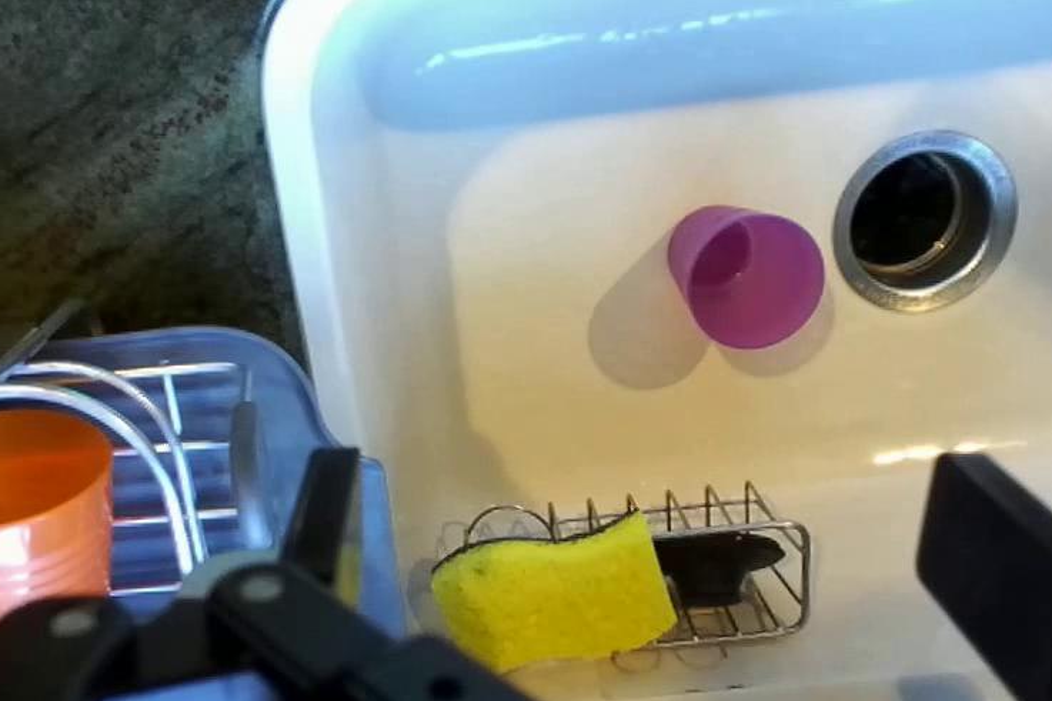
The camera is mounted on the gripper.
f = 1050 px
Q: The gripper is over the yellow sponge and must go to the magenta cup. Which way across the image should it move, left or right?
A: right
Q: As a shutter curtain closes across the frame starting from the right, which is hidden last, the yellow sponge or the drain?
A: the yellow sponge
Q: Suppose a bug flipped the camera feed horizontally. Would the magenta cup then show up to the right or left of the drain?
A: right
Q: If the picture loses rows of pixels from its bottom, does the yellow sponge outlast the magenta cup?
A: no
